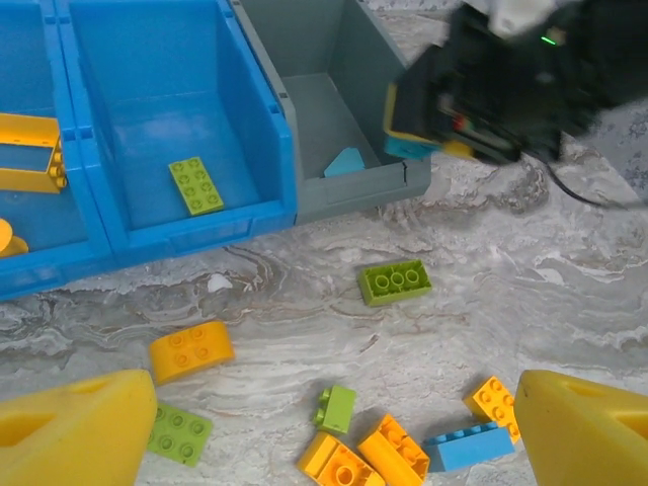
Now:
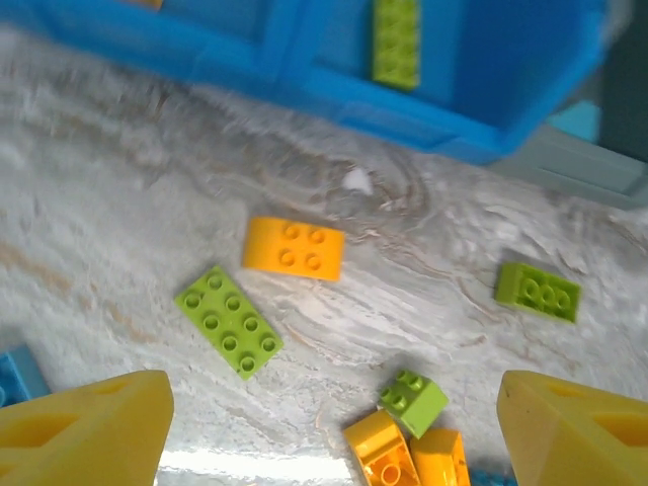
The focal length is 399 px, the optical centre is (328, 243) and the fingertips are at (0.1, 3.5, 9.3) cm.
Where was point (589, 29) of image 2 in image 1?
[276, 123]
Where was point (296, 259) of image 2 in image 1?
[188, 356]
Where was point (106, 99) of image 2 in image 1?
[11, 326]
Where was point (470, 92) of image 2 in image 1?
[263, 187]
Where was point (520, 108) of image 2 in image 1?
[282, 180]
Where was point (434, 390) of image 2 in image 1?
[340, 390]
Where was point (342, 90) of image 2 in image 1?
[158, 234]
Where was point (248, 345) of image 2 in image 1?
[183, 438]
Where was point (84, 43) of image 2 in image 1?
out of view
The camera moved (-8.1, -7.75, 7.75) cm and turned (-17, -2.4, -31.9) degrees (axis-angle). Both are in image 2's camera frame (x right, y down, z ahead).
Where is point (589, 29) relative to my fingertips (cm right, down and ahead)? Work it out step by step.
Match in image 1: (276, 123)
Lens distortion: small
Without the rotation = (276, 123) rotated by (17, 2.4, 31.9) degrees = (403, -24)
Disparity in x = 403 - 589 = -186 px
Pixels from centre = 403 - 328 = 75 px
Depth = (focal length · move right - pixels from centre · move ahead) / disparity = (399 · (-8.1) - 75 · 7.75) / (-186) = (-3231.9 - 581.25) / (-186) = -3813.15 / (-186) = 20.5 cm
Right of the camera ≈ 13.6 cm
Down from the camera ≈ -11.2 cm
Offset = (right, down, depth) - fingertips = (13.6, -11.2, 20.5) - (0.1, 3.5, 9.3) = (13.5, -14.7, 11.2) cm
Between the fingers? no
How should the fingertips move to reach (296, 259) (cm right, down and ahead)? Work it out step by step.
Match in image 1: (188, 356)
Lens distortion: small
Without the rotation = (188, 356) rotated by (17, 2.4, 31.9) degrees = (202, 156)
Disparity in y = 156 - 259 = -103 px
Pixels from centre = 156 - 243 = -87 px
Depth = (focal length · move down - pixels from centre · move ahead) / disparity = (399 · (-7.75) - (-87) · 7.75) / (-103) = (-3092.25 - (-674.25)) / (-103) = -2418 / (-103) = 23.5 cm
Right of the camera = (x - centre x) · depth / focal length = (296 - 328) · 23.5 / 399 = -1.9 cm
Down from the camera = (y - centre y) · depth / focal length = (259 - 243) · 23.5 / 399 = 0.9 cm
Offset = (right, down, depth) - fingertips = (-1.9, 0.9, 23.5) - (0.1, 3.5, 9.3) = (-2.0, -2.6, 14.2) cm
Between the fingers? no
